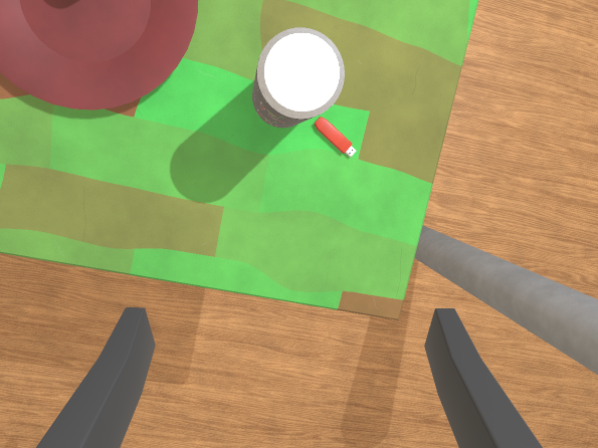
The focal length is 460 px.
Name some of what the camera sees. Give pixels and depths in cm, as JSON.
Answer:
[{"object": "can", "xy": [296, 77], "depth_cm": 27.0}, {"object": "plug", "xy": [335, 137], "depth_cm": 40.6}, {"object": "plate", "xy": [84, 35], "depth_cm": 37.0}]

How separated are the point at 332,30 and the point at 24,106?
0.268 meters

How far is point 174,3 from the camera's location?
368 millimetres

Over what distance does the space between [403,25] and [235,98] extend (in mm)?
162

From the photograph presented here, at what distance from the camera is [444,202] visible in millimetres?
1334

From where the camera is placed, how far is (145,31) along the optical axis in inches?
14.75

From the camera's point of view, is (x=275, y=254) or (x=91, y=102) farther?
(x=275, y=254)

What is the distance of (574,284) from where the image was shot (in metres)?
1.429

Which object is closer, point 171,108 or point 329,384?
point 171,108

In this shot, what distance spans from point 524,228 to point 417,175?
1.104 m

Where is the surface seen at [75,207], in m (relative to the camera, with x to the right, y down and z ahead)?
(-0.194, -0.014, 0.395)

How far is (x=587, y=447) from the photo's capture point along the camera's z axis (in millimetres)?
1532

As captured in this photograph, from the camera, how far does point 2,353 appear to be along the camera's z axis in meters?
1.248

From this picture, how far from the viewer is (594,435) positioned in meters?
1.528

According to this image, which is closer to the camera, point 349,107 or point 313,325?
point 349,107

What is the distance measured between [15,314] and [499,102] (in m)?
1.463

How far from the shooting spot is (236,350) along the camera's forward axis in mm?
1330

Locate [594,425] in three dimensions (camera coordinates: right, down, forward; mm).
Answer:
(962, 657, 1521)
